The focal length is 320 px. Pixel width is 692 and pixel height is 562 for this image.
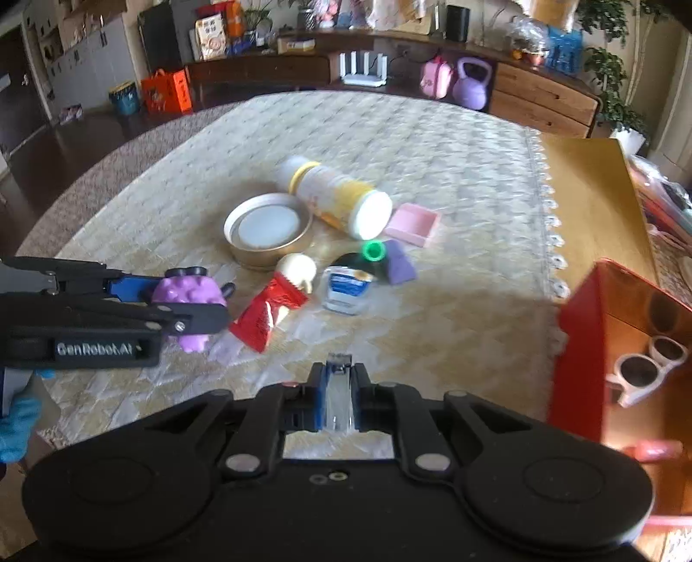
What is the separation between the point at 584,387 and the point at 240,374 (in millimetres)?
221

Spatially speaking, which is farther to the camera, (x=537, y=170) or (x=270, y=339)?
(x=537, y=170)

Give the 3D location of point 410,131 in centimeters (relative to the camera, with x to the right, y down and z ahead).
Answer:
(10.2, -23.6, 41.6)

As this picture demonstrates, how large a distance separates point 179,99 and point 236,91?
1.386ft

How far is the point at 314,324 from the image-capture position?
229 millimetres

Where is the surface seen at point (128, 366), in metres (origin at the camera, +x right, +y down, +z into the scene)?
(-0.089, 0.030, 0.112)

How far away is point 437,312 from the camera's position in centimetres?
23.3

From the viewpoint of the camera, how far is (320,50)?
1400 millimetres

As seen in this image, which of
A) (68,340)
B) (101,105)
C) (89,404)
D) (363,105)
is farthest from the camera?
(101,105)

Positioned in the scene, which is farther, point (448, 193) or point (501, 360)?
point (448, 193)

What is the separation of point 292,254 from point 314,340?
0.220ft

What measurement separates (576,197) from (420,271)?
11.25 inches

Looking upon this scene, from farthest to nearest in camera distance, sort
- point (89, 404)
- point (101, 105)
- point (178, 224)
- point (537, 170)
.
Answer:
point (101, 105)
point (537, 170)
point (178, 224)
point (89, 404)

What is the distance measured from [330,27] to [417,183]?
178.7 cm

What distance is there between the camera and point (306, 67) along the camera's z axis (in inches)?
56.82

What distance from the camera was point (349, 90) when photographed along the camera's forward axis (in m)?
1.469

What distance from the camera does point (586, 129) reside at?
1003 millimetres

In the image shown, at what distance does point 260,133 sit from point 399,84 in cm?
144.0

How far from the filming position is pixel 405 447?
6.2cm

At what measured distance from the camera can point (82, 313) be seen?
10.3cm

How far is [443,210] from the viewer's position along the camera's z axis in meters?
0.305

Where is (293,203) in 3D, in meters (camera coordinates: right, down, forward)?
(-0.041, -0.082, 0.280)

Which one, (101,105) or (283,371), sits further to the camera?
(101,105)
